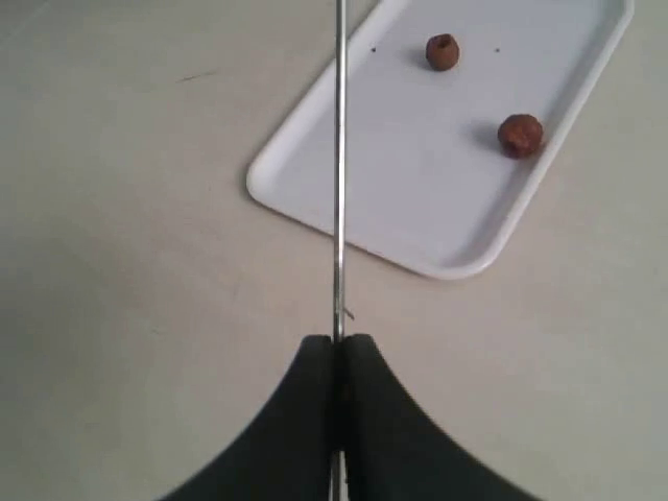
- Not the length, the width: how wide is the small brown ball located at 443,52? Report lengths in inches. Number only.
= 0.9
